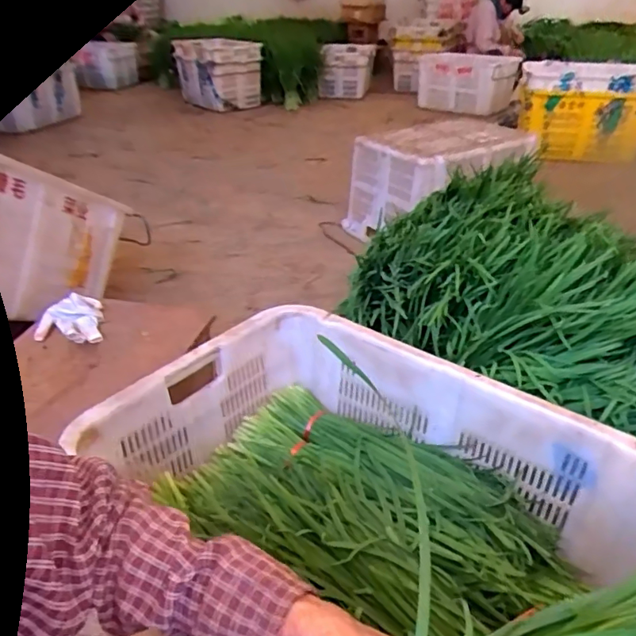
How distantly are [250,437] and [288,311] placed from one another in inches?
8.66

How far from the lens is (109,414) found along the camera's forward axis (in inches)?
26.93

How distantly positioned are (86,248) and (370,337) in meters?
0.87

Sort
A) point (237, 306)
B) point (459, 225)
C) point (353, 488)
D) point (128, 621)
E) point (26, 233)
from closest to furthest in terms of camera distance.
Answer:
point (128, 621)
point (353, 488)
point (459, 225)
point (26, 233)
point (237, 306)

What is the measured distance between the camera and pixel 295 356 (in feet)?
3.10

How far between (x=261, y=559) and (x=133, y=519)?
0.339 feet

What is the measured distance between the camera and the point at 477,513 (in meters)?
0.70

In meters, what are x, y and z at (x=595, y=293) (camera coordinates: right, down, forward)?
(0.435, -0.038, 0.819)

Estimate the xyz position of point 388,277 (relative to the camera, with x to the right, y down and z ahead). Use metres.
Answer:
(0.147, -0.083, 1.081)

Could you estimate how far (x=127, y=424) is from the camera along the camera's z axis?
28.02 inches

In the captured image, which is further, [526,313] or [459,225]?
[459,225]

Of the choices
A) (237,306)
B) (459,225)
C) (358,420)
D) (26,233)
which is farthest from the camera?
(237,306)

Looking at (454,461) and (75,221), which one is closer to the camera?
(454,461)

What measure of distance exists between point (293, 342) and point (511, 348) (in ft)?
1.20

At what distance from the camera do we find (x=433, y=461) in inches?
31.77

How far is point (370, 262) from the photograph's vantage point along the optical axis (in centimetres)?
117.4

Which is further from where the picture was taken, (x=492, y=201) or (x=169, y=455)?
(x=492, y=201)

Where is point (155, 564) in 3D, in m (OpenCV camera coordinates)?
(-0.115, 0.173, 0.369)

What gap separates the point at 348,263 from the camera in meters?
1.87

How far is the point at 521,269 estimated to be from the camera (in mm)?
917

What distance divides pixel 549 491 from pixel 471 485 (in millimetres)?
104

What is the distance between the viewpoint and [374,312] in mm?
1133

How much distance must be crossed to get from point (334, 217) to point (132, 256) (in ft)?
2.52
